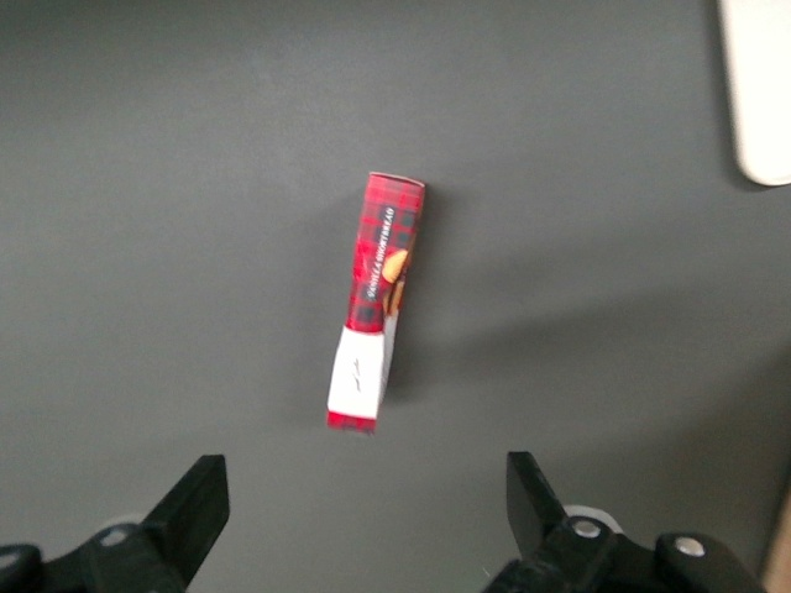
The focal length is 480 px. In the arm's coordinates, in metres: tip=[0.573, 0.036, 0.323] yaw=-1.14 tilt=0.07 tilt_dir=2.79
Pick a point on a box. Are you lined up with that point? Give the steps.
Box: at (377, 303)
Going straight down, the gripper lands at: (398, 298)
Error right in the picture ≈ -0.013 m
Error up in the picture ≈ 0.007 m
Picture right, in the arm's axes = (cos(yaw), sin(yaw)) = (cos(-1.14), sin(-1.14)) = (0.418, -0.909)
Picture up, in the arm's axes = (-sin(yaw), cos(yaw)) = (0.909, 0.418)
Move = error right * picture right + error up * picture up = -0.013 * (0.418, -0.909) + 0.007 * (0.909, 0.418) = (0.001, 0.015) m
Target = tip + move = (0.573, 0.036) + (0.001, 0.015) = (0.574, 0.051) m
Length of the move = sqrt(0.001^2 + 0.015^2) = 0.015 m
Lined up (within 0.02 m)? 0.015 < 0.02, so yes
